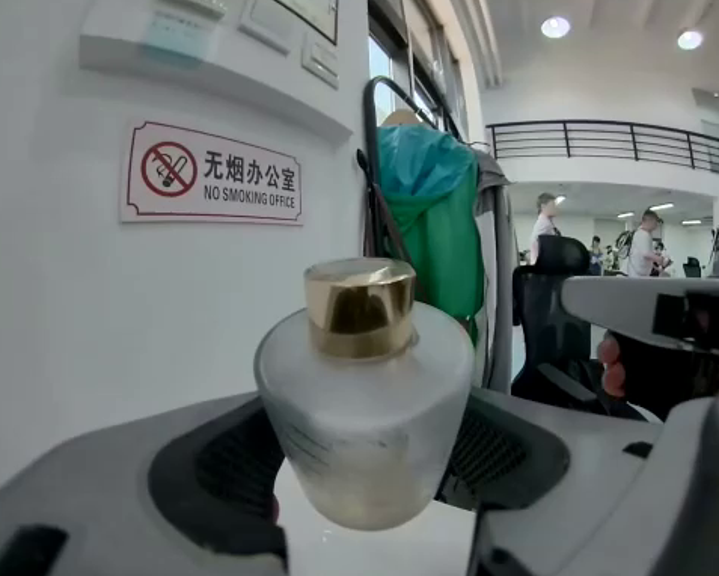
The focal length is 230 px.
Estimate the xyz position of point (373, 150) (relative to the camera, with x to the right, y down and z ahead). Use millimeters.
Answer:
(27, -286, 424)

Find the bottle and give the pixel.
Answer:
(365, 407)

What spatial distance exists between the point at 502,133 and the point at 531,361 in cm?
533.4

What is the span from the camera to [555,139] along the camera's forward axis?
10.855 ft

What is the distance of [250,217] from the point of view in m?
0.287

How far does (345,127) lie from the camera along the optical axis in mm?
355

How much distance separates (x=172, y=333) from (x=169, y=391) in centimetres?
7.1

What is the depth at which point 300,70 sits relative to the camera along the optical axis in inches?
9.94

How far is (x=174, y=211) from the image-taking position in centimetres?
20.5

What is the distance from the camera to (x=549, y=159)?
349.5 centimetres

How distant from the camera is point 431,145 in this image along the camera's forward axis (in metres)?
0.476

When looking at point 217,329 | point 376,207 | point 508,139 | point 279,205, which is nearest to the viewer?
point 217,329

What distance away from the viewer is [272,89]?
23.0cm

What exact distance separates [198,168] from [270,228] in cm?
12.7

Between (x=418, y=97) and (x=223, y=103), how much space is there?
82.49 inches

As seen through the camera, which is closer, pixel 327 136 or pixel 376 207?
pixel 327 136

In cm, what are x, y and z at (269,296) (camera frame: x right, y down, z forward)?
(-13.4, 1.3, 32.6)

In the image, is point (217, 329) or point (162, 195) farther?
point (217, 329)
